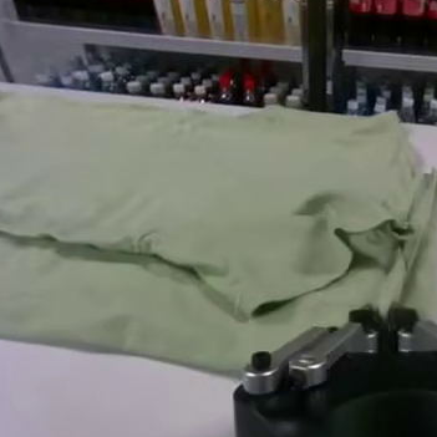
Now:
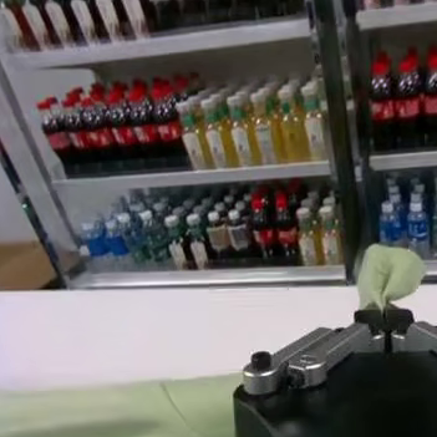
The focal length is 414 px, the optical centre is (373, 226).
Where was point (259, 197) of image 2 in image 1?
[228, 77]
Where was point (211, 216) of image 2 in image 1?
[176, 87]
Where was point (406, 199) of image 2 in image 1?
[372, 102]
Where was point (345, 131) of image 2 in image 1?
[322, 19]
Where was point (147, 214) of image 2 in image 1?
[108, 75]
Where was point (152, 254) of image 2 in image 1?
hidden
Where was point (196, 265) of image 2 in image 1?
hidden
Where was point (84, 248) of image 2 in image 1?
hidden
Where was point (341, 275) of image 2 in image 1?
hidden
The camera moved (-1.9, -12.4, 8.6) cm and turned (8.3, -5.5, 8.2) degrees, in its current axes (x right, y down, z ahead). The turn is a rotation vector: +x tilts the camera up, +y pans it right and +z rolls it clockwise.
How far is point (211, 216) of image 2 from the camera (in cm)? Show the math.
In image 1: (176, 87)
Lens distortion: small
Corrected for the turn = (176, 87) rotated by (-8.3, 5.5, -8.2) degrees = (216, 179)
Shift in y = 179 − 216 = -37 px
Pixels from centre = 179 − 226 = -47 px
Depth = (focal length × move down − pixels from centre × move ahead) ÷ shift = (414 × (-12.4) − (-47) × 8.6) ÷ (-37) = (-5133.6 − (-404.2)) ÷ (-37) = -4729.4 ÷ (-37) = 127.8 cm
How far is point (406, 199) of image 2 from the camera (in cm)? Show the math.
In image 1: (372, 102)
Lens distortion: small
Corrected for the turn = (372, 102) rotated by (-8.3, 5.5, -8.2) degrees = (398, 163)
Shift in y = 163 − 199 = -36 px
Pixels from centre = 163 − 226 = -63 px
Depth = (focal length × move down − pixels from centre × move ahead) ÷ shift = (414 × (-12.4) − (-63) × 8.6) ÷ (-36) = (-5133.6 − (-541.8)) ÷ (-36) = -4591.8 ÷ (-36) = 127.6 cm
